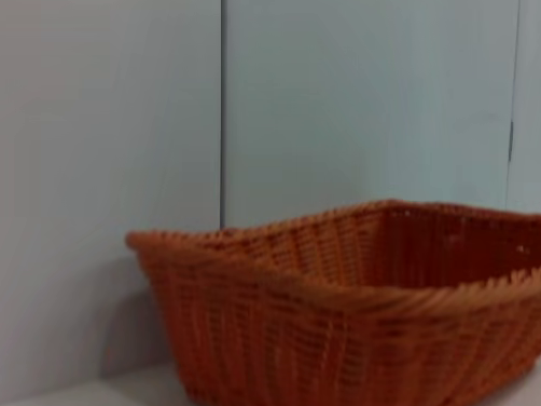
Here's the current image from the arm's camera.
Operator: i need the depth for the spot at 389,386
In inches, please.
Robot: 14.8
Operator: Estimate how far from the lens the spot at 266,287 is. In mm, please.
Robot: 388
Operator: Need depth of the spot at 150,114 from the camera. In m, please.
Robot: 0.502
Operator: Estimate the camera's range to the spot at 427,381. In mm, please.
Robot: 395
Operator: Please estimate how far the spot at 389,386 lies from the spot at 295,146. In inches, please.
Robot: 10.9
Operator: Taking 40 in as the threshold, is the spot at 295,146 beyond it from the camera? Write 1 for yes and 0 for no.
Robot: 0
